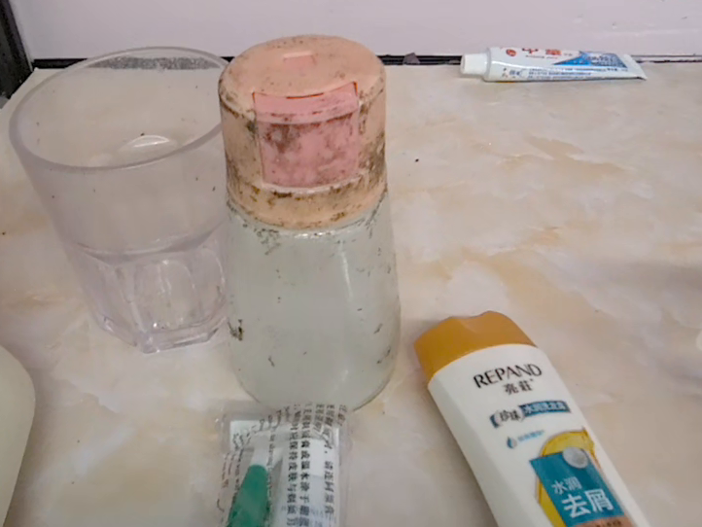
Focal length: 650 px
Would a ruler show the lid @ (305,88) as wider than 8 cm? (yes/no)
No

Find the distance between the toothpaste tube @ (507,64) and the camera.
39.6 cm.

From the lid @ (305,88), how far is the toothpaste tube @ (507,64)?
approx 27.3 cm

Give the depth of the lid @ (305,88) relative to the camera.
About 17.1 cm from the camera.

